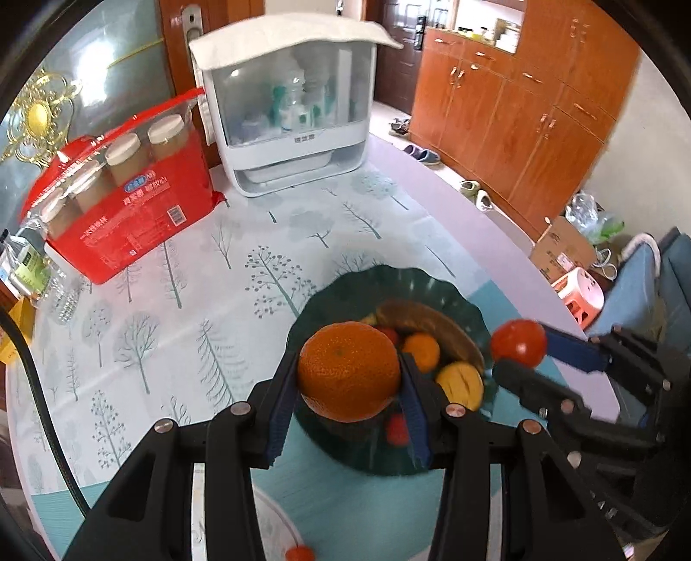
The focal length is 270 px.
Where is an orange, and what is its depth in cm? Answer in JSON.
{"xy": [349, 373], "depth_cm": 9.9}
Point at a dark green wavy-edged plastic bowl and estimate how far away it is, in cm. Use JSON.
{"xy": [361, 446], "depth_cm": 22.6}
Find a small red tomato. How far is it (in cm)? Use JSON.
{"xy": [519, 339], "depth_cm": 11.6}
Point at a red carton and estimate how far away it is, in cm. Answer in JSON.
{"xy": [123, 213], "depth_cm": 27.1}
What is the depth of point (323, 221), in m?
0.397
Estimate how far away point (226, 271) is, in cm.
34.5
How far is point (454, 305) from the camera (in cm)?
30.7
